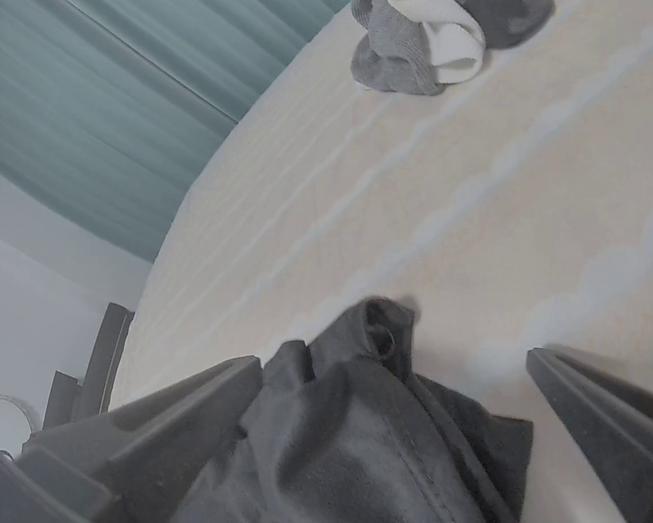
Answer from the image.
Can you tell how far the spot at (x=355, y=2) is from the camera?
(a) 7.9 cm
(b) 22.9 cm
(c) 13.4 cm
b
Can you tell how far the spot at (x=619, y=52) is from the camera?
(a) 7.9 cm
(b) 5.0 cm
a
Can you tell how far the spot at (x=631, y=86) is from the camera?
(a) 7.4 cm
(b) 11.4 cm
a
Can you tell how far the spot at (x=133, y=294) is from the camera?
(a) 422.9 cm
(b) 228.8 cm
b
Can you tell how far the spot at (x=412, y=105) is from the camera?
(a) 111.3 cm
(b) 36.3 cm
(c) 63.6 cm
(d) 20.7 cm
d
